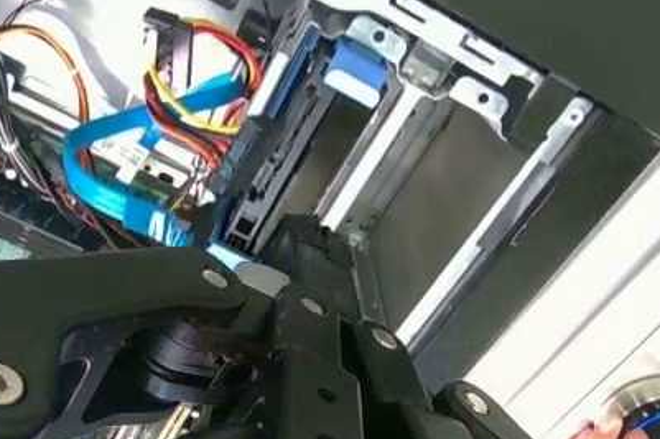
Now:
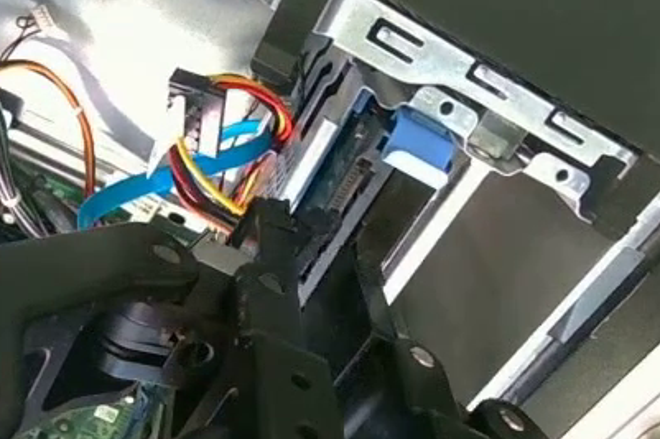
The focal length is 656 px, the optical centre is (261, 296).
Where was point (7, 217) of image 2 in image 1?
[9, 173]
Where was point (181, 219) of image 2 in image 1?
[171, 179]
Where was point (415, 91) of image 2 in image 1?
[351, 20]
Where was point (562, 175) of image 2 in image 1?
[483, 98]
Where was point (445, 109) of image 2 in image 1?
[377, 37]
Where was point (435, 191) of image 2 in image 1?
[373, 112]
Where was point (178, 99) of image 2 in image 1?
[151, 33]
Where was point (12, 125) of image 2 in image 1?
[15, 88]
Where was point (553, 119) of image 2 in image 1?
[467, 41]
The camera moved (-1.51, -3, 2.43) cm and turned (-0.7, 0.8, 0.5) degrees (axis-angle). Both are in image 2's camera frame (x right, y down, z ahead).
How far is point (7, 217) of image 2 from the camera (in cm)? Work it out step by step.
In image 1: (9, 173)
Lens distortion: small
Corrected for the turn = (9, 173) rotated by (0.7, -0.8, -0.5) degrees = (-3, 166)
Disparity in y = 166 - 217 = -51 px
Pixels from centre = 166 - 296 = -130 px
Depth = (focal length · move down - pixels from centre · move ahead) / disparity = (656 · (-3) - (-130) · 2.43) / (-51) = (-1968 - (-315.9)) / (-51) = -1652.1 / (-51) = 32.4 cm
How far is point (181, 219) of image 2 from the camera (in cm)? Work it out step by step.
In image 1: (171, 179)
Lens distortion: small
Corrected for the turn = (171, 179) rotated by (0.7, -0.8, -0.5) degrees = (160, 171)
Disparity in y = 171 - 219 = -48 px
Pixels from centre = 171 - 296 = -125 px
Depth = (focal length · move down - pixels from centre · move ahead) / disparity = (656 · (-3) - (-125) · 2.43) / (-48) = (-1968 - (-303.75)) / (-48) = -1664.25 / (-48) = 34.7 cm
